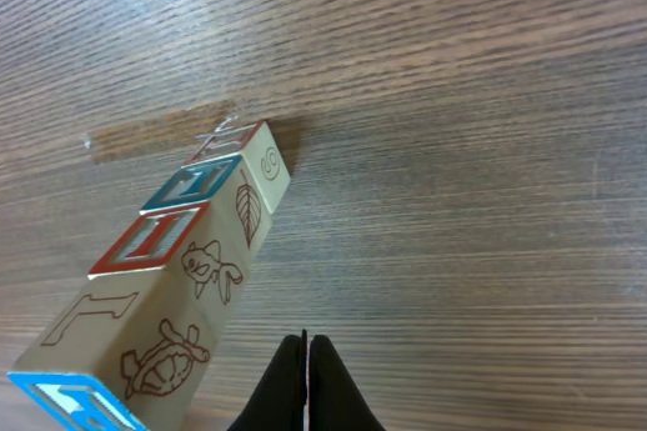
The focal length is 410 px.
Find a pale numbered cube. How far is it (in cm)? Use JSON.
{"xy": [249, 141], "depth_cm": 15.6}
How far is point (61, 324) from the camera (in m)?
0.098
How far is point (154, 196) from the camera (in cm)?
14.3
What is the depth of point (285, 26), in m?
0.149
